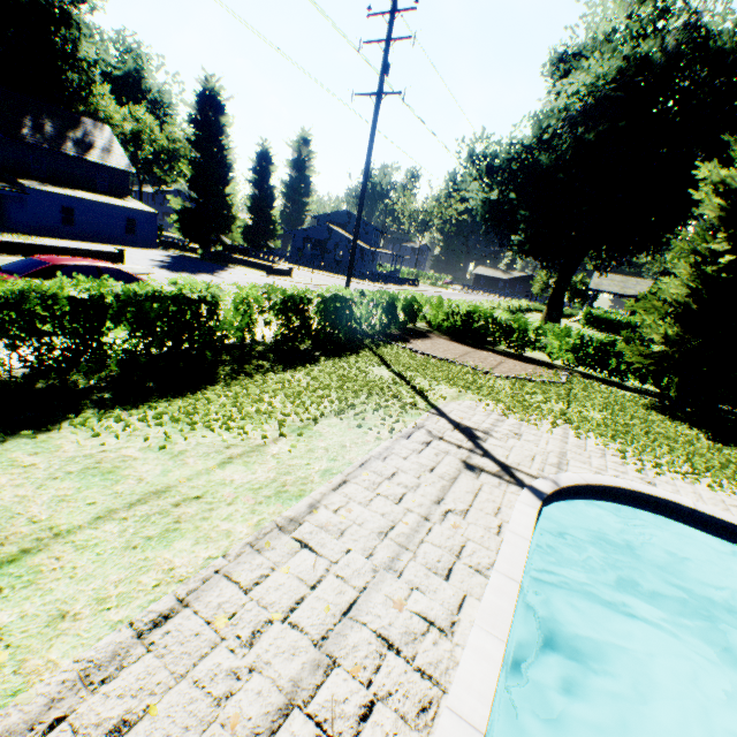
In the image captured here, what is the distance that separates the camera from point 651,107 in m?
23.9

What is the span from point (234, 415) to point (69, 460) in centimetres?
241

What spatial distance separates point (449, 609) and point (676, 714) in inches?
224

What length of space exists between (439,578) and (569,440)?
234 inches

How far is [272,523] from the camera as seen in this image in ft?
14.0

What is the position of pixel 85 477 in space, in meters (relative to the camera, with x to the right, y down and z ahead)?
(-3.40, 1.31, 4.43)

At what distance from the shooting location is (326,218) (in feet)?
211

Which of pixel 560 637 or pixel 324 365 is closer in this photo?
pixel 560 637

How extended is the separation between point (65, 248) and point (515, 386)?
2280 cm

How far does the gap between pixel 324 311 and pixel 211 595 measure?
992 centimetres

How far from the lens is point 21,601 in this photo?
116 inches

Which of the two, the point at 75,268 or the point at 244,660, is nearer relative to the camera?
the point at 244,660

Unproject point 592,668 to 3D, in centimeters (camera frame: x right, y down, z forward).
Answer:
(392, 524, 644)

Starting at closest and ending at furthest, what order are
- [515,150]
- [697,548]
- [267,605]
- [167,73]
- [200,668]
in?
1. [200,668]
2. [267,605]
3. [697,548]
4. [515,150]
5. [167,73]

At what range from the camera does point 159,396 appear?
22.0 ft

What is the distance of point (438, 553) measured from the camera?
4305 mm

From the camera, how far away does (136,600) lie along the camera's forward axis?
314cm

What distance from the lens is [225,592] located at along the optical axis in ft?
11.0

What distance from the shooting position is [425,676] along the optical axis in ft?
9.77

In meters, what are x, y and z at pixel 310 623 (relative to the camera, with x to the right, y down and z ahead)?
(-0.51, 2.23, 3.22)

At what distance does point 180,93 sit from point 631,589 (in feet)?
288

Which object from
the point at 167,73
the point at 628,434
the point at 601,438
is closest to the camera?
the point at 601,438

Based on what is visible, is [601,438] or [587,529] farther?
[601,438]
